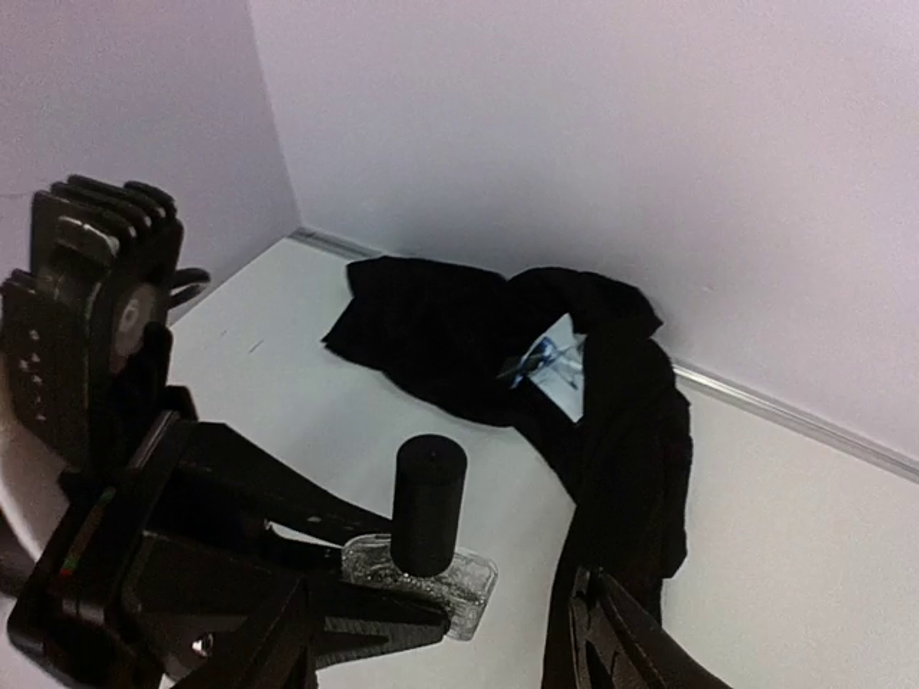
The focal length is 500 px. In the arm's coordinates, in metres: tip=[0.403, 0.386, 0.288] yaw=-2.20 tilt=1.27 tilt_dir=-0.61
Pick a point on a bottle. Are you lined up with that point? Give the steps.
Bottle: pixel (417, 559)
Spot straight below the gripper: (463, 621)
Error right in the picture: about -0.010 m
Error up in the picture: about 0.011 m
Picture right, in the arm's axes = (cos(yaw), sin(yaw)) = (cos(-2.20), sin(-2.20)) = (-0.589, -0.808)
Picture up, in the arm's axes = (-sin(yaw), cos(yaw)) = (0.808, -0.589)
Move = error right * picture right + error up * picture up = -0.010 * (-0.589, -0.808) + 0.011 * (0.808, -0.589) = (0.015, 0.002) m
Goal = tip + move = (0.403, 0.386) + (0.015, 0.002) = (0.418, 0.388) m
Distance to move = sqrt(0.015^2 + 0.002^2) = 0.015 m
Lined up (within 0.02 m)? 0.015 < 0.02, so yes
